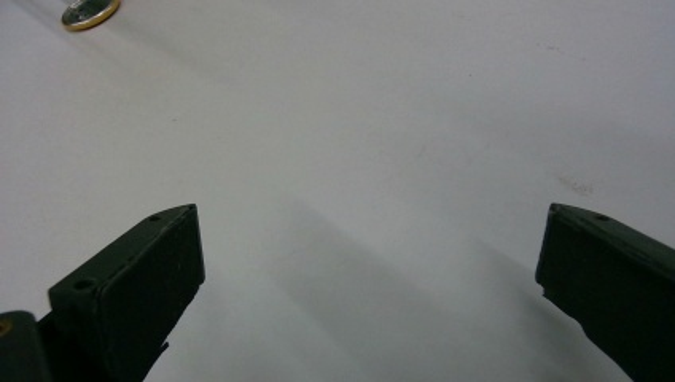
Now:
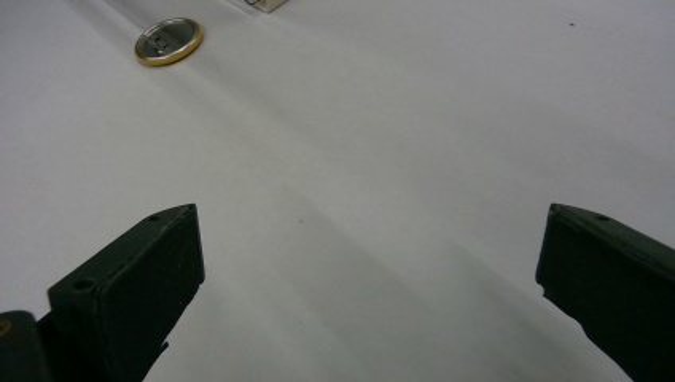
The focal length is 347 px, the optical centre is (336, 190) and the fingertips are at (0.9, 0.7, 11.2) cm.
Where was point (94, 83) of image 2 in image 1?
[27, 49]
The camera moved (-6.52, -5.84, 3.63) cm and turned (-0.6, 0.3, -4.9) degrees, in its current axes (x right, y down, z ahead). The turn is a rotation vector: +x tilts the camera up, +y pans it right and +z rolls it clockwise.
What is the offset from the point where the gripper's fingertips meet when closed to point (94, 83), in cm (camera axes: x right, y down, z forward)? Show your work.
Same point in image 1: (27, 49)
Lens distortion: small
Without the rotation = (27, 49) rotated by (0.6, -0.3, 4.9) degrees = (36, 18)
Disparity in y = 18 - 83 = -65 px
Pixels from centre = 18 - 190 = -172 px
Depth = (focal length × move down - pixels from centre × move ahead) / disparity = (347 × (-5.84) - (-172) × 3.63) / (-65) = (-2026.48 - (-624.36)) / (-65) = -1402.12 / (-65) = 21.6 cm
Right of the camera ≈ -15.2 cm
Down from the camera ≈ -6.8 cm
Offset = (right, down, depth) - fingertips = (-15.2, -6.8, 21.6) - (0.9, 0.7, 11.2) = (-16.1, -7.5, 10.4) cm
Would closing now pinch that exact spot? no
